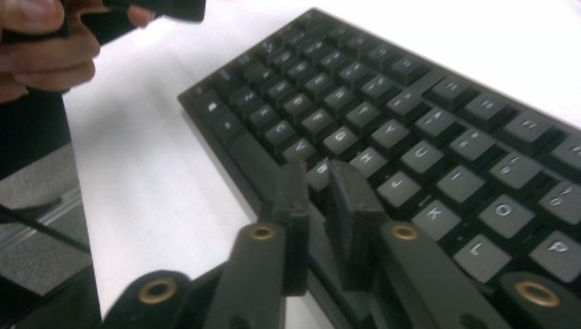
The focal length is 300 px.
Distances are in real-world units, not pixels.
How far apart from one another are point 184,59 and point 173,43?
0.039m

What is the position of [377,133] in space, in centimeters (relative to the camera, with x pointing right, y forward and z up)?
(4.2, 14.4, 1.5)

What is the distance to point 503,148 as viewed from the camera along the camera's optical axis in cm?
12.5

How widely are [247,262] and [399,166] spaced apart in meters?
0.098

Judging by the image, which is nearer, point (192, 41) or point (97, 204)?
point (97, 204)

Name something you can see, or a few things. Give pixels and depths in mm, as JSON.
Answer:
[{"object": "keyboard", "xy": [411, 129], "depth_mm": 144}]

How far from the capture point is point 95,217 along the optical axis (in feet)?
0.611

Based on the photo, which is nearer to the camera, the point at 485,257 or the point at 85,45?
the point at 485,257

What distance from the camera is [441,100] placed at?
14.7cm

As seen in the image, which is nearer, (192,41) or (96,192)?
(96,192)

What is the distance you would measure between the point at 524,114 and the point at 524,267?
0.067 metres

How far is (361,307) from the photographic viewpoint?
10.0cm

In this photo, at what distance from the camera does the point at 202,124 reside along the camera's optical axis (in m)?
0.191

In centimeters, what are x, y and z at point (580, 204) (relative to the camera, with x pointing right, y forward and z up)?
(10.1, 10.4, -1.4)

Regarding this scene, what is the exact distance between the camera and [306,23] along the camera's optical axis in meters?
0.220

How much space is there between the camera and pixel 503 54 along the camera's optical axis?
0.183 meters

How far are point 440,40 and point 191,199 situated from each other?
0.196 m

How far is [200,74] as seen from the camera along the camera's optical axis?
250 mm
